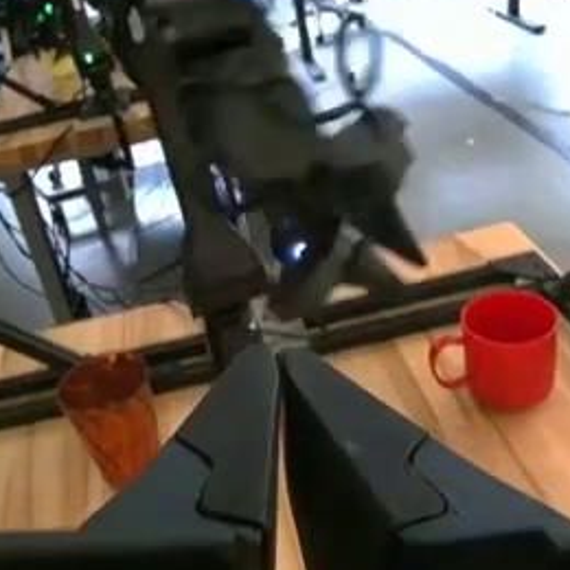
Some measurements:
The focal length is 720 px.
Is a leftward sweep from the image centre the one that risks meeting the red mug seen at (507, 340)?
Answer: no
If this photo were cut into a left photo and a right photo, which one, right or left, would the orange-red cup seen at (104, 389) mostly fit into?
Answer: left
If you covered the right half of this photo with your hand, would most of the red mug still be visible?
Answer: no
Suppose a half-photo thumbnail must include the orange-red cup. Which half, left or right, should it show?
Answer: left
